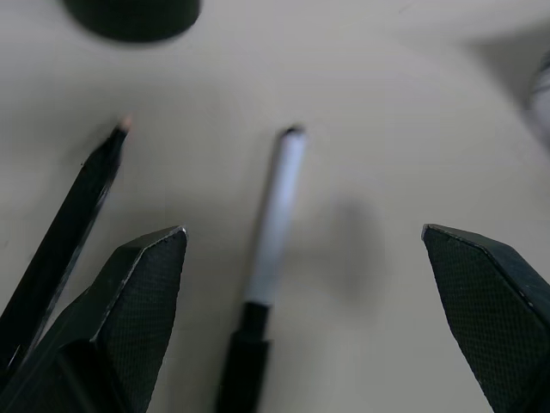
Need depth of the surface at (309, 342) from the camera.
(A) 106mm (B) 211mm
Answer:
A
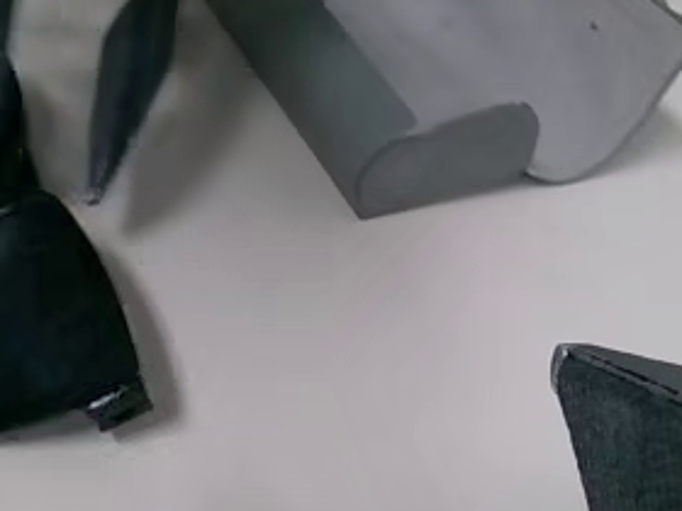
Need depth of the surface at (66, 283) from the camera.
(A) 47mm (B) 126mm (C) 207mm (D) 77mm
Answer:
C
